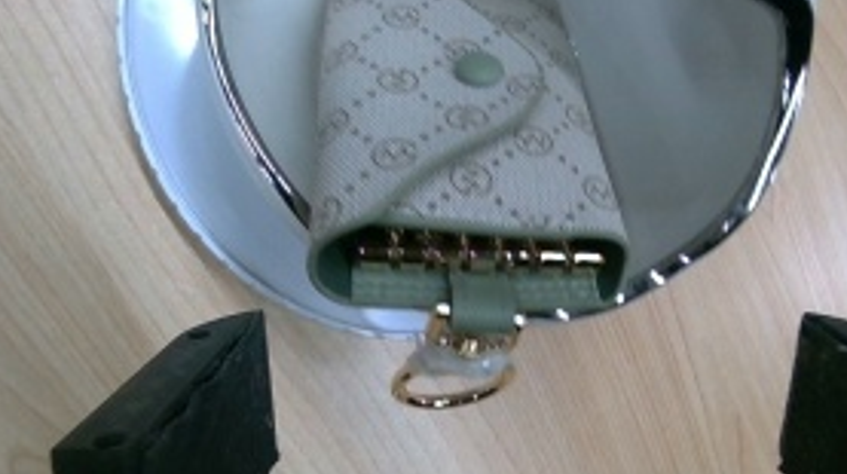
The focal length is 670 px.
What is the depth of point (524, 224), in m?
0.126
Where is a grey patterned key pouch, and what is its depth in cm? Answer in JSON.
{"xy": [469, 224], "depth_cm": 12.5}
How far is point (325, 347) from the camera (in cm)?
21.2
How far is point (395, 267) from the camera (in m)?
0.132
